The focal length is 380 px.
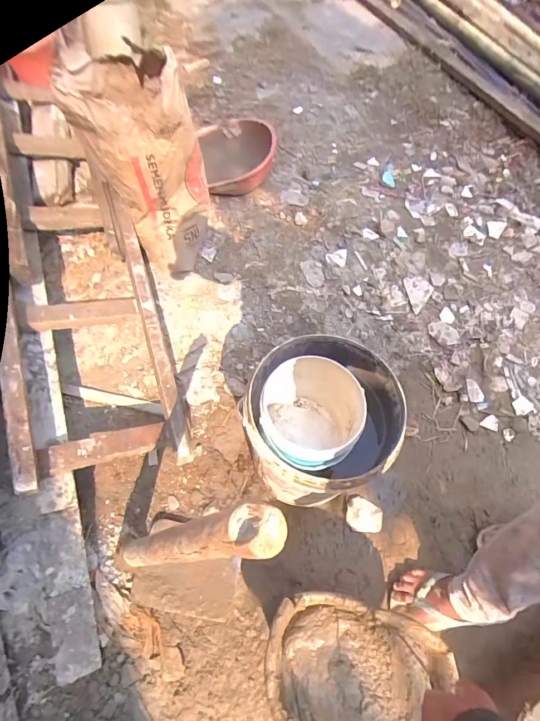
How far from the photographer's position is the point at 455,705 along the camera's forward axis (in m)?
0.42

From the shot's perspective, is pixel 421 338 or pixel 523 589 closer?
pixel 523 589

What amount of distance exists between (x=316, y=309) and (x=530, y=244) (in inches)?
36.28

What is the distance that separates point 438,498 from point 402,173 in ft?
4.46

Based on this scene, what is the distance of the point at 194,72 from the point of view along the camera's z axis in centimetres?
198.9

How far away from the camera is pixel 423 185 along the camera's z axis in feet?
5.28

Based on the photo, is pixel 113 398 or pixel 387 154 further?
pixel 387 154

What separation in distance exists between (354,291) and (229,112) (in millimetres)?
1213

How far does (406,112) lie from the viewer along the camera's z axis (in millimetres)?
1888

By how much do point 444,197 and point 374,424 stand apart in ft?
4.12

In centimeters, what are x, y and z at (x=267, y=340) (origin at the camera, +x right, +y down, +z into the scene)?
(-0.8, -6.5, 121.7)

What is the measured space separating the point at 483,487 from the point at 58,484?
1.06 meters

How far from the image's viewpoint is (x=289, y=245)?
1.41 metres

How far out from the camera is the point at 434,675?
0.66m

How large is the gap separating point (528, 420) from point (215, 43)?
242.0 centimetres

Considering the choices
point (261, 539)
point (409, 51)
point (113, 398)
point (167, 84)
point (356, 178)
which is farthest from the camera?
point (409, 51)

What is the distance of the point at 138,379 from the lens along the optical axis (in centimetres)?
110.7

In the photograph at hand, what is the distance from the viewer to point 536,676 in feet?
2.42

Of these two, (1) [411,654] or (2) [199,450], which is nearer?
(1) [411,654]

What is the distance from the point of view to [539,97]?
1904 millimetres

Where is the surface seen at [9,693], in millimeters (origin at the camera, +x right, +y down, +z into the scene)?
(-514, 657, 752)

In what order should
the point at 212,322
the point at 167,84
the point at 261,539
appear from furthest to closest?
the point at 212,322
the point at 167,84
the point at 261,539

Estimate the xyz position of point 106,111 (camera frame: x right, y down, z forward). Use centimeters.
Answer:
(-41.3, -62.8, 96.2)
